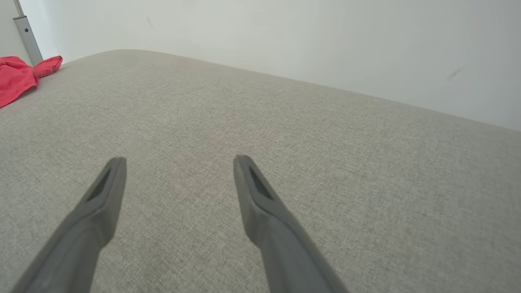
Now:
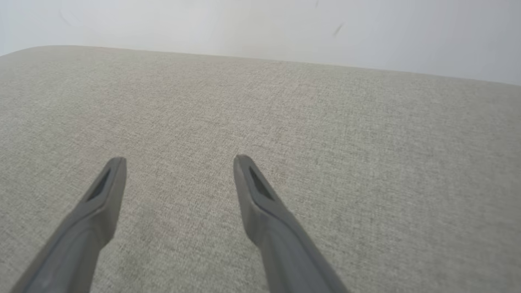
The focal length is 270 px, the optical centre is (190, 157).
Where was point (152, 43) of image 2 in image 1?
[238, 58]
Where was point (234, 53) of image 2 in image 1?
[327, 80]
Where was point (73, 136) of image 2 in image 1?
[204, 161]
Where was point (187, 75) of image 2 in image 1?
[304, 108]
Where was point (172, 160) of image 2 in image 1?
[323, 210]
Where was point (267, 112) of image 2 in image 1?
[415, 170]
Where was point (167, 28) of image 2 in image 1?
[257, 46]
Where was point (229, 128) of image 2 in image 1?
[377, 183]
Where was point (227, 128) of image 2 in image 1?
[374, 182]
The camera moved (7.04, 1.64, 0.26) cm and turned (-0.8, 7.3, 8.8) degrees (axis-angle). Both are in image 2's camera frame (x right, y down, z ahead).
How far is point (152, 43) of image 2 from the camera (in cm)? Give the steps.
In image 1: (238, 58)
Lens distortion: small
Corrected for the turn = (238, 58) rotated by (0.8, -7.3, -8.8) degrees = (188, 51)
Disparity in x = 188 − 152 = 36 px
Pixels from centre = 188 − 190 = -2 px
Depth = (focal length × move right − pixels from centre × move ahead) / disparity = (270 × 7.04 − (-2) × 0.26) / 36 = (1900.8 − (-0.52)) / 36 = 1901.32 / 36 = 52.8 cm
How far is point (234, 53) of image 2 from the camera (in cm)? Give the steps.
In image 1: (327, 80)
Lens distortion: small
Corrected for the turn = (327, 80) rotated by (0.8, -7.3, -8.8) degrees = (274, 63)
Disparity in x = 274 − 234 = 40 px
Pixels from centre = 274 − 190 = 84 px
Depth = (focal length × move right − pixels from centre × move ahead) / disparity = (270 × 7.04 − 84 × 0.26) / 40 = (1900.8 − 21.84) / 40 = 1878.96 / 40 = 47.0 cm
